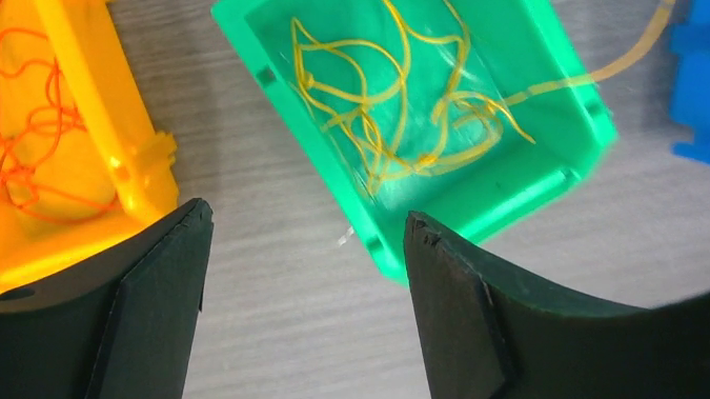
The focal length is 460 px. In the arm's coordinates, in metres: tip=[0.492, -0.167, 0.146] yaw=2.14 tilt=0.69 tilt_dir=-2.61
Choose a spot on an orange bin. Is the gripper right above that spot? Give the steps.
Orange bin: pixel (4, 199)
Going straight down, the gripper lands at: (302, 151)
Offset right in the picture ≈ -0.178 m
Offset up in the picture ≈ -0.026 m
Picture right, in the arm's axes = (cos(yaw), sin(yaw)) = (cos(2.14), sin(2.14)) = (-0.539, 0.842)
Picture up, in the arm's axes = (-sin(yaw), cos(yaw)) = (-0.842, -0.539)
Move = offset right * picture right + offset up * picture up = -0.178 * (-0.539, 0.842) + (-0.026) * (-0.842, -0.539) = (0.118, -0.136) m
Goal = tip + move = (0.492, -0.167) + (0.118, -0.136) = (0.610, -0.303) m
Distance to move = sqrt(0.118^2 + (-0.136)^2) = 0.180 m
Lined up (within 0.02 m)? 0.180 >= 0.02, so no
